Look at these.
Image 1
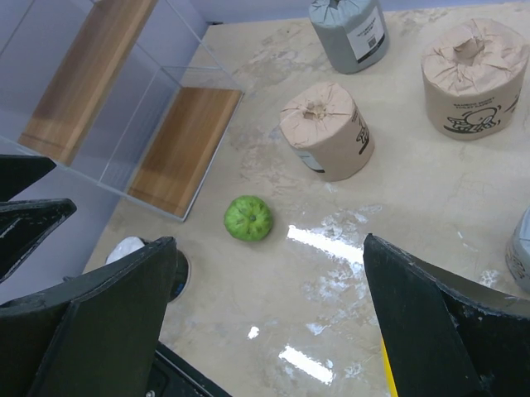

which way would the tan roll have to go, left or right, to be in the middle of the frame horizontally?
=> left
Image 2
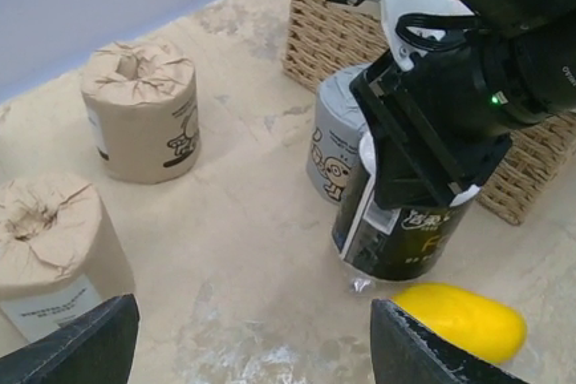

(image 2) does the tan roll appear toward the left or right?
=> left
